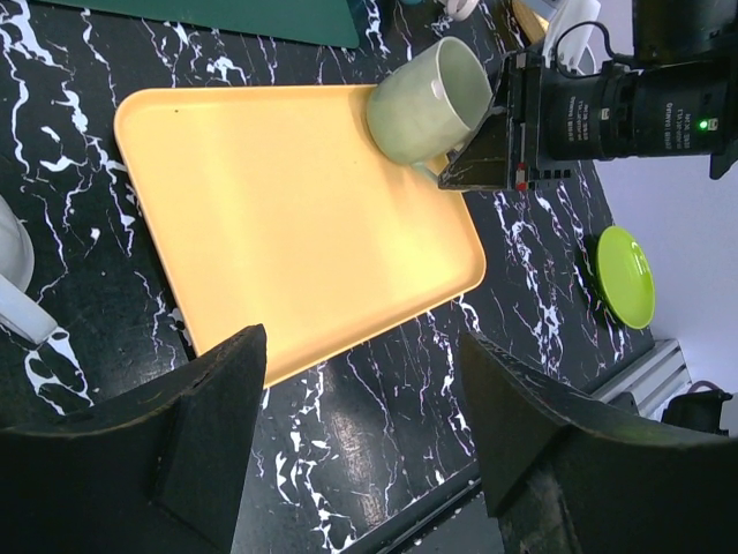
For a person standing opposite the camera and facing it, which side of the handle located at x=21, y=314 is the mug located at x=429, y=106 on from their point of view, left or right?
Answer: left
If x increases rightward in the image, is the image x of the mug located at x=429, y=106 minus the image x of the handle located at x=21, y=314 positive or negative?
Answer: positive
